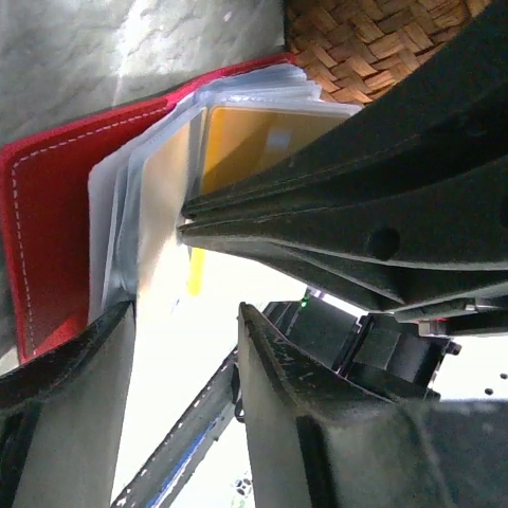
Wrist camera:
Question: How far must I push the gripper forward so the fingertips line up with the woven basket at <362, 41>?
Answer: 3.8 in

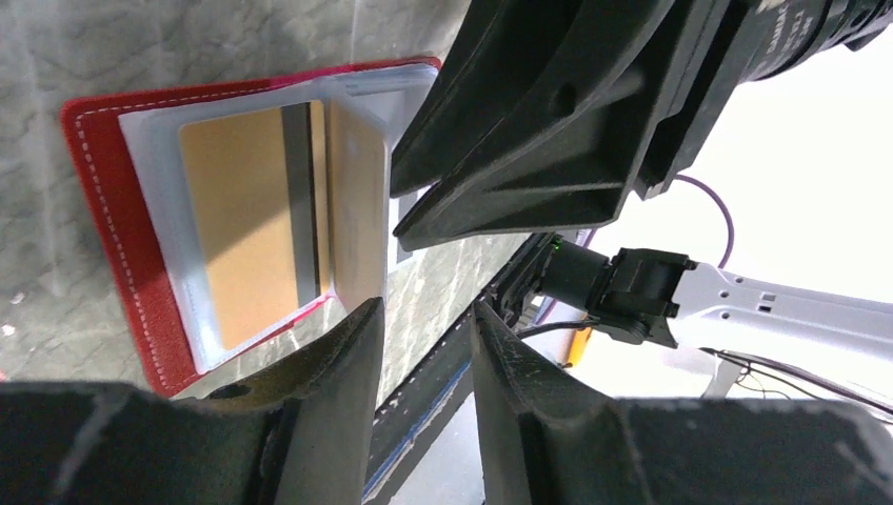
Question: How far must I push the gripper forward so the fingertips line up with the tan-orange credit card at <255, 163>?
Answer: 1.5 in

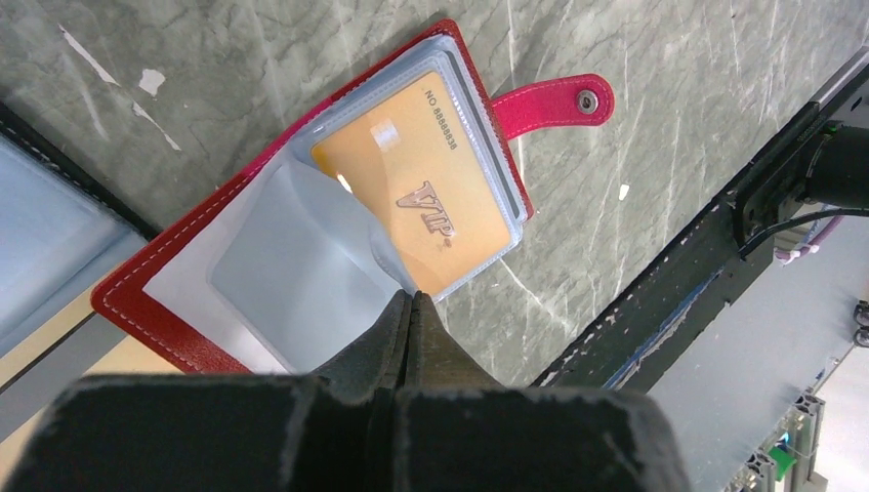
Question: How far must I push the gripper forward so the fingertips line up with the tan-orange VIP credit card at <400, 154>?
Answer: 2.0 in

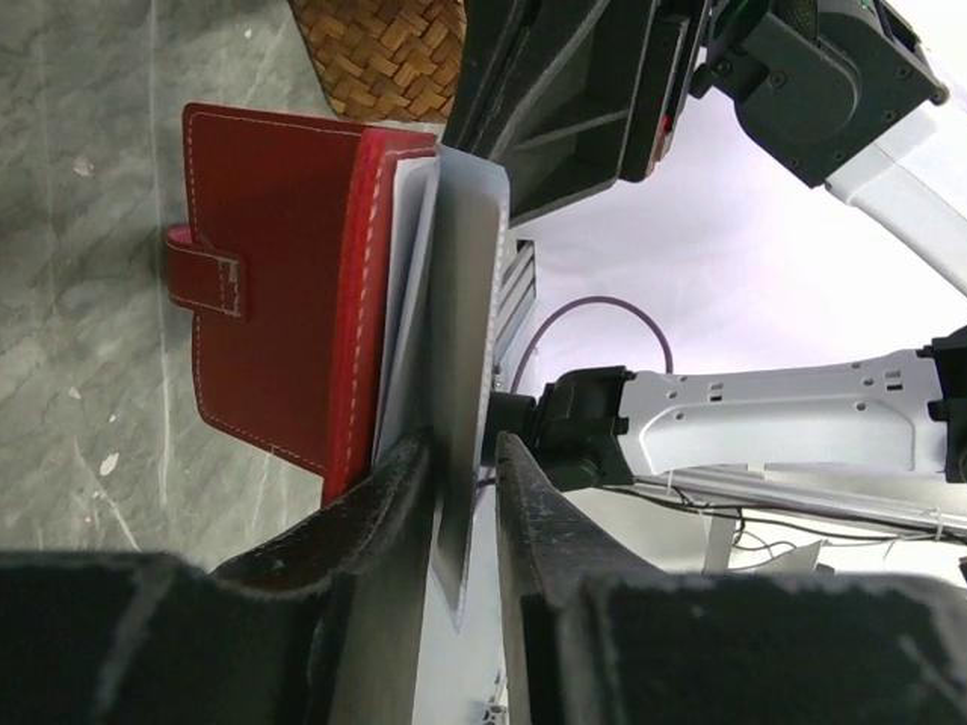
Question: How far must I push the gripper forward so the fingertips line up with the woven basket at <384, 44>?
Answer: 8.1 in

